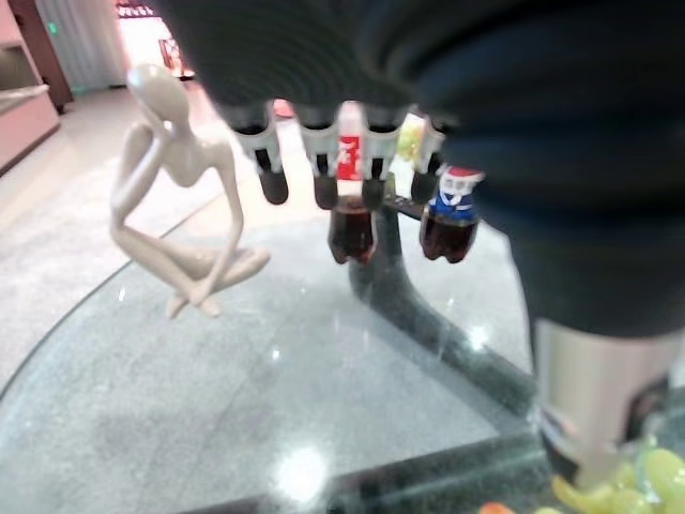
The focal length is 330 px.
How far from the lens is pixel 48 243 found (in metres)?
1.146

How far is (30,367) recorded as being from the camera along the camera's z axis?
271 mm

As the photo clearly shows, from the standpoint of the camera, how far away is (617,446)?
0.227 ft

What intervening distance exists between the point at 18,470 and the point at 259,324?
187mm

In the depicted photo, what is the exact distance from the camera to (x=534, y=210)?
0.162 ft

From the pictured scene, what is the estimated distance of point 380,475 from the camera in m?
0.217

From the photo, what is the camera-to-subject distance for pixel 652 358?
0.186 feet

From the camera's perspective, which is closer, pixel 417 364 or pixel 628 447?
pixel 628 447

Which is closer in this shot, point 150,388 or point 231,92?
point 231,92

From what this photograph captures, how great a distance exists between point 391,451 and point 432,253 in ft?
0.737

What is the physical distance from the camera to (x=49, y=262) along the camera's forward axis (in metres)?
1.051

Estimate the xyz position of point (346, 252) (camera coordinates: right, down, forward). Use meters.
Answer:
(-0.006, -0.026, 0.367)

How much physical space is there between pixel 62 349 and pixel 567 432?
0.364 metres

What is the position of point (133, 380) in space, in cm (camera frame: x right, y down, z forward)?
(-17.5, 8.4, 26.7)

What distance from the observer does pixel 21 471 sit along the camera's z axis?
214mm

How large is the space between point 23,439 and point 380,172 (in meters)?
0.301

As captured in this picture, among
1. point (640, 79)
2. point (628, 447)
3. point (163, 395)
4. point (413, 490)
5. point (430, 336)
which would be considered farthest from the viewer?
point (430, 336)
